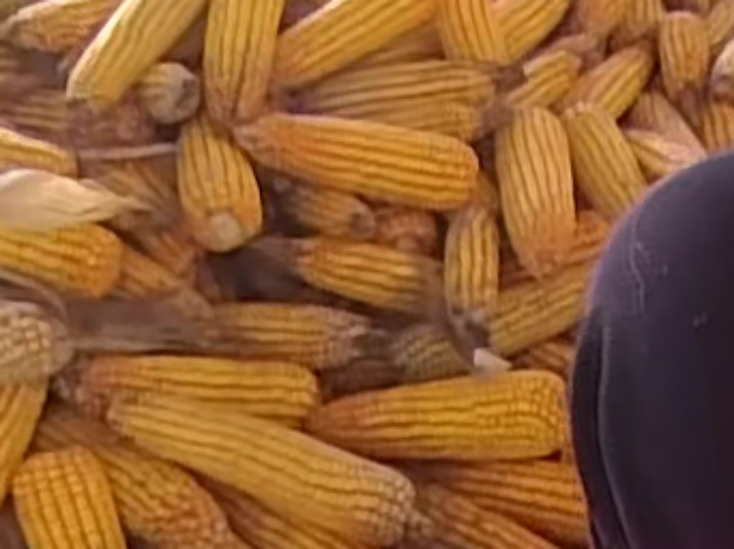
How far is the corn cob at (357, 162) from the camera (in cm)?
94.0
